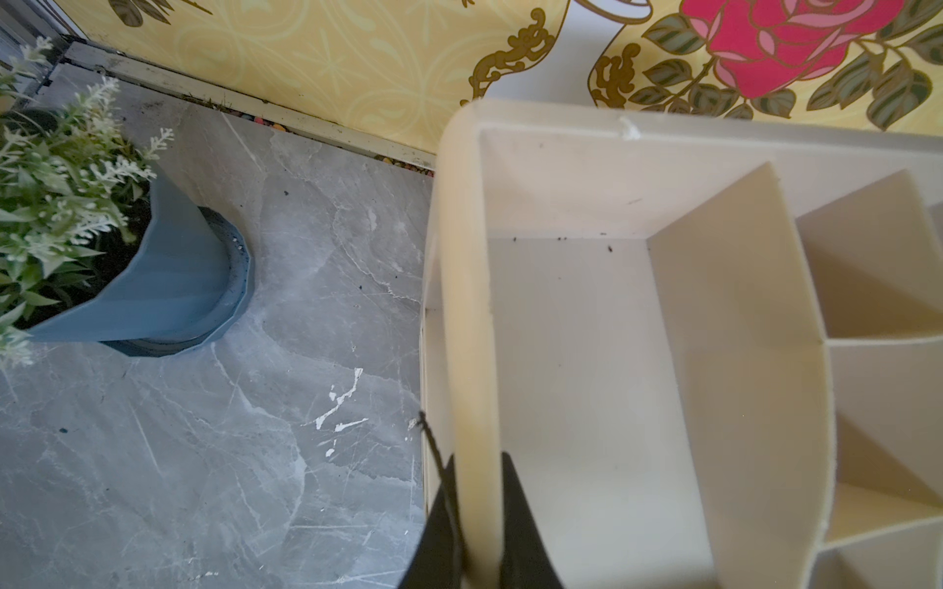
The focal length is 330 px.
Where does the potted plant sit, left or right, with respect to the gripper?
left
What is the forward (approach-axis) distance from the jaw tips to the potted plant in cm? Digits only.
11.8
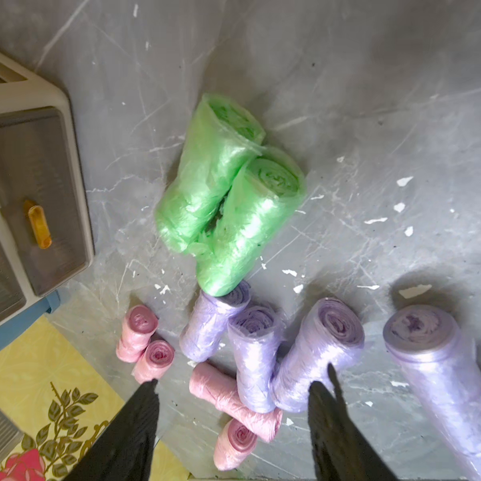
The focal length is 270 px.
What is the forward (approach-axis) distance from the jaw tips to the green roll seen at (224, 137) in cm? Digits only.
7.9
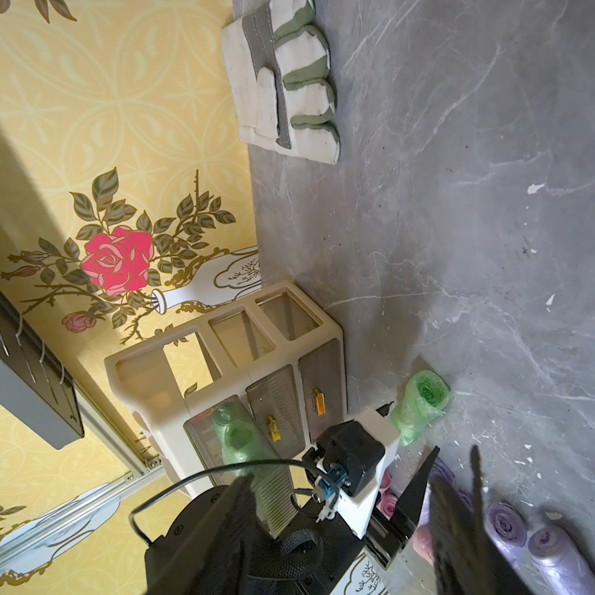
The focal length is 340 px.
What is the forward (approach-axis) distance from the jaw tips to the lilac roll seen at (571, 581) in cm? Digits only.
7.9
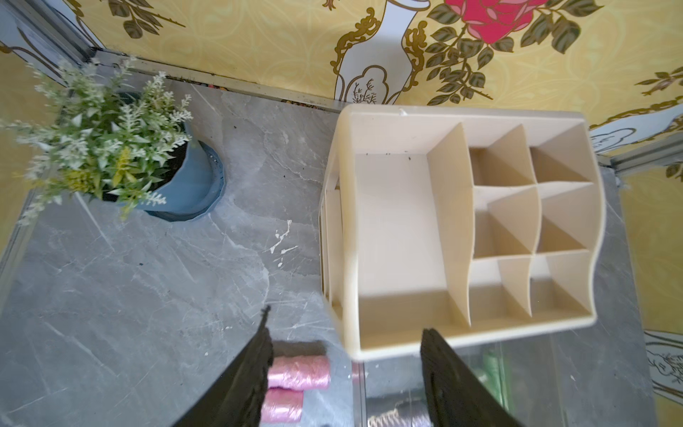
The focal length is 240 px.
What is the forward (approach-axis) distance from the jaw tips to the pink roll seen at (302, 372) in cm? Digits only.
14.3
